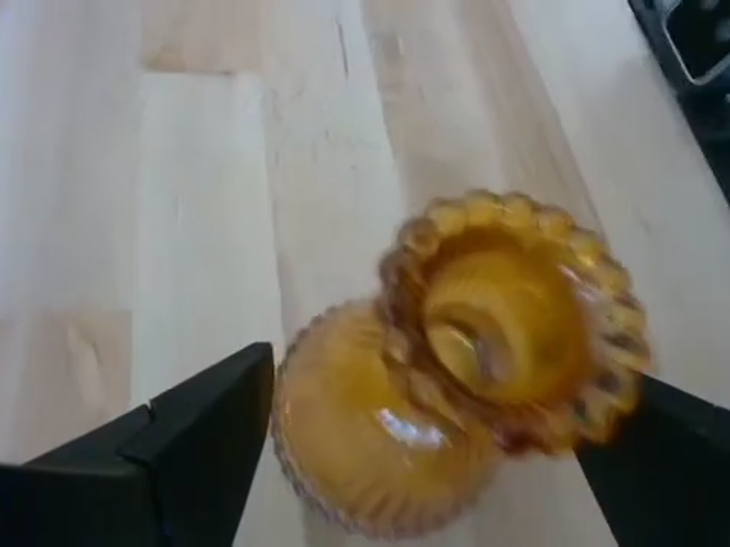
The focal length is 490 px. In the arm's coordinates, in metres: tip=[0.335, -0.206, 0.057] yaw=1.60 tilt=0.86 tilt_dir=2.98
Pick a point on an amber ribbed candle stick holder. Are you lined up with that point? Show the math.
Amber ribbed candle stick holder: pixel (490, 350)
Spot straight below the gripper: (416, 364)
Error right in the image ≈ 0.000 m
Error up in the image ≈ -0.010 m (as if seen from straight overhead; perspective puts the point's pixel above the landing spot)
Image right, in the arm's axes = (cos(yaw), sin(yaw)) = (cos(1.60), sin(1.60)) = (-0.029, 1.000)
Image up, in the arm's axes = (-sin(yaw), cos(yaw)) = (-1.000, -0.029)
Move = error right × image right + error up × image up = 0.000 × (-0.029, 1.000) + (-0.010) × (-1.000, -0.029) = (0.010, 0.000) m
New position = tip + move = (0.335, -0.206) + (0.010, 0.000) = (0.345, -0.206) m
Length of the move = √(0.010² + 0.000²) = 0.010 m
Lined up (within 0.02 m)? 0.010 < 0.02, so yes
